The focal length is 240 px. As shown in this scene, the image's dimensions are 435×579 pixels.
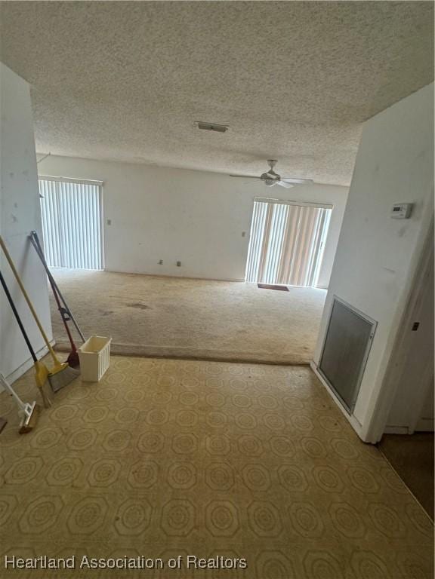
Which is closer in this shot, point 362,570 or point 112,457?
point 362,570

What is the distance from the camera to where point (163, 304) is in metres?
3.93

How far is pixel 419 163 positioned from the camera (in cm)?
142

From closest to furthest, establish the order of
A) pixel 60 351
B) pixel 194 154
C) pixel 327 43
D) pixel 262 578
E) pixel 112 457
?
pixel 262 578 < pixel 327 43 < pixel 112 457 < pixel 60 351 < pixel 194 154

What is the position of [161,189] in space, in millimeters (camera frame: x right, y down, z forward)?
(-1214, -2159, 5172)

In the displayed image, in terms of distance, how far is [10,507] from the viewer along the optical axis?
1.16 m

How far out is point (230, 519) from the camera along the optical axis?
1188mm

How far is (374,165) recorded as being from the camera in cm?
181

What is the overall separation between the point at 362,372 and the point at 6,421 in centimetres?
252

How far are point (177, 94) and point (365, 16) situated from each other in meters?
1.31

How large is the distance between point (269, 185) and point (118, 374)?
10.7 feet

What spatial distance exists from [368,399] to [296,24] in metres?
2.21

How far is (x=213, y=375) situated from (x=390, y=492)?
1428 mm

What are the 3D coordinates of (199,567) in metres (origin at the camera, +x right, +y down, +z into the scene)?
(-0.08, 1.18, 1.02)

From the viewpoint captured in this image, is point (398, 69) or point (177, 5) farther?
point (398, 69)

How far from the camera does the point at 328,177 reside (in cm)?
446

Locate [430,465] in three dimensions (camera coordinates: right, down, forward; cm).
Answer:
(138, 115, 156)

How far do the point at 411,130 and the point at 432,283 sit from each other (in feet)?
3.16

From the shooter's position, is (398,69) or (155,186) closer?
(398,69)

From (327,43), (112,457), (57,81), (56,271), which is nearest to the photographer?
(327,43)

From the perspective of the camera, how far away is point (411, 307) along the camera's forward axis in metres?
1.47

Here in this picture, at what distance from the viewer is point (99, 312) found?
11.0ft

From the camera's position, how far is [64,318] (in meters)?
2.30
